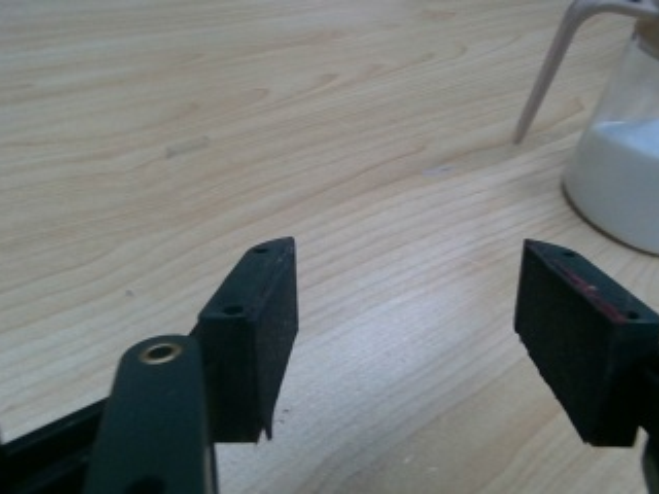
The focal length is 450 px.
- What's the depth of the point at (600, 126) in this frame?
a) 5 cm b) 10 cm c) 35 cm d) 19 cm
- d)
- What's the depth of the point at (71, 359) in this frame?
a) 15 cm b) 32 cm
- a)
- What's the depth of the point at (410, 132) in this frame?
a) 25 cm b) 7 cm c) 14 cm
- a)
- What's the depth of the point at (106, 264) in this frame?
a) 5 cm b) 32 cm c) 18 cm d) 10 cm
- c)
